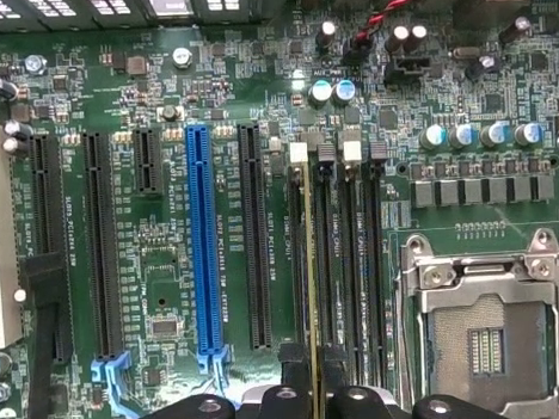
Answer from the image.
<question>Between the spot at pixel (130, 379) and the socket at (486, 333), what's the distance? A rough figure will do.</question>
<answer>Around 15 cm.</answer>
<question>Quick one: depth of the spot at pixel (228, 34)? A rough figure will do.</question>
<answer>Around 19 cm.</answer>
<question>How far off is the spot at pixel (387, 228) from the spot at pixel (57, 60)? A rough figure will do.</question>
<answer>Around 15 cm.</answer>
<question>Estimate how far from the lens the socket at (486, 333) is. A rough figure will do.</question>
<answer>Around 20 cm.</answer>
